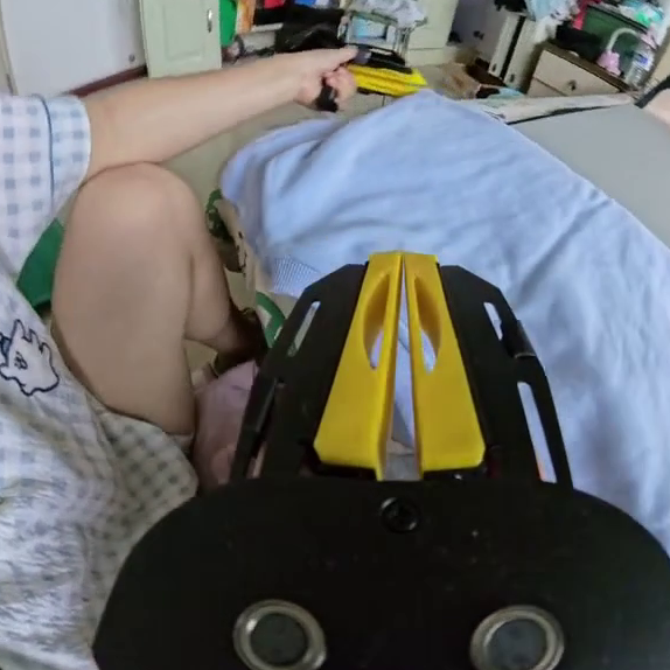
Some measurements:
the spot at pixel column 166, row 367 range from camera (centimeters): 37.9
depth of the spot at pixel column 109, row 263 (centimeters): 27.1
foreground pick, the spot at pixel column 536, row 326 vs the spot at pixel column 364, row 379: spot at pixel column 364, row 379
farther from camera (the spot at pixel column 270, row 25 vs the spot at pixel column 309, row 496): spot at pixel column 270, row 25
